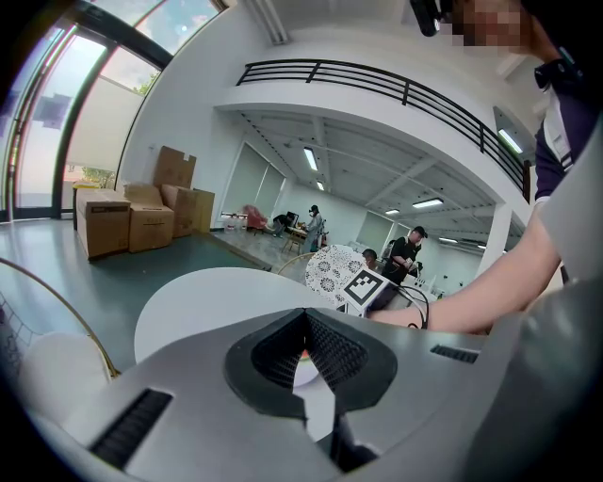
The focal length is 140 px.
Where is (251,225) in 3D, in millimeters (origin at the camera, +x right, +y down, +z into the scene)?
(-1624, -459, 4291)

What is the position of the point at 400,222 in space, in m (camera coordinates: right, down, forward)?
(3.355, -0.601, 4.309)

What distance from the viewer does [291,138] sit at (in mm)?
3040

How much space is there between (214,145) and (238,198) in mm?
1694

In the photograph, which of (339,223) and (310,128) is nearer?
(310,128)

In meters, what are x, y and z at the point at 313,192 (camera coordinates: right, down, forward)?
(0.365, -1.695, 4.899)

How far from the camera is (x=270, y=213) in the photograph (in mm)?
5764

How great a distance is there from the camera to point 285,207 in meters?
5.158

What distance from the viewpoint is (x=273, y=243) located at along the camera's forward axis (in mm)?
4087

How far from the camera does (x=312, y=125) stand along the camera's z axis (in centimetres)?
221.9

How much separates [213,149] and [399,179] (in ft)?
13.254

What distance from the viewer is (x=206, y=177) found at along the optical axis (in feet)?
8.061

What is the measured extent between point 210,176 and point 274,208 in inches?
125.38

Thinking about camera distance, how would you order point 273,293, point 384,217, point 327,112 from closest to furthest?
point 273,293 → point 327,112 → point 384,217

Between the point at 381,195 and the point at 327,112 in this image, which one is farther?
the point at 381,195

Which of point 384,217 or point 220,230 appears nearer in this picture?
point 220,230

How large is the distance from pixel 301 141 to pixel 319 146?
1.651 feet

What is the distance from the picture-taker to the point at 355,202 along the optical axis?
4626 millimetres

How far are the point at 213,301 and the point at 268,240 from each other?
3987mm

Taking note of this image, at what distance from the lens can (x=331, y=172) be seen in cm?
443.8

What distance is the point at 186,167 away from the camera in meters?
1.769

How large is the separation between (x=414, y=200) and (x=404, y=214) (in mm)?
848

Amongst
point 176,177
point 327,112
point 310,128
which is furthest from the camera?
point 310,128
